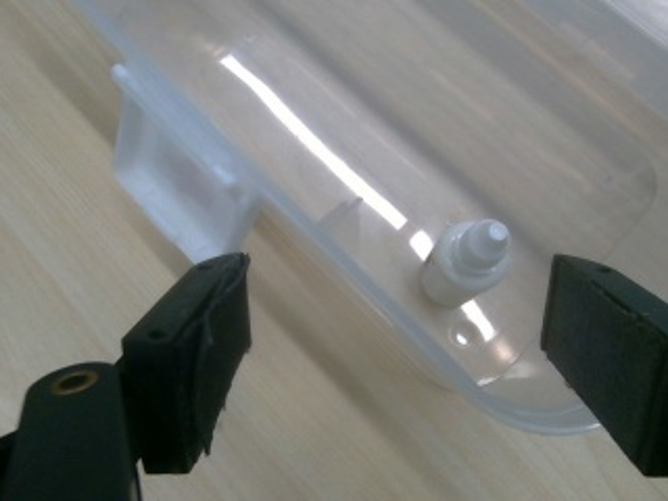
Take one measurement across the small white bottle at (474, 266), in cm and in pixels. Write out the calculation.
Physical size ≈ 2.8 cm
Edge pixels: (437, 244), (498, 280)
Apparent size = √((498 − 437)² + (280 − 244)²) = 71 px
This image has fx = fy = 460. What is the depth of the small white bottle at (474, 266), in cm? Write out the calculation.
Depth = focal length × physical size ÷ apparent size = 460 × 2.8 ÷ 71 = 18.1 cm
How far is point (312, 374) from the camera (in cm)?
22.5
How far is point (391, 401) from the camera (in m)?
0.222
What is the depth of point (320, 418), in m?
0.220
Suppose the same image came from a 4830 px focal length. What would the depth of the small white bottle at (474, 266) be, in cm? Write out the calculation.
Depth = focal length × physical size ÷ apparent size = 4830 × 2.8 ÷ 71 = 190.5 cm
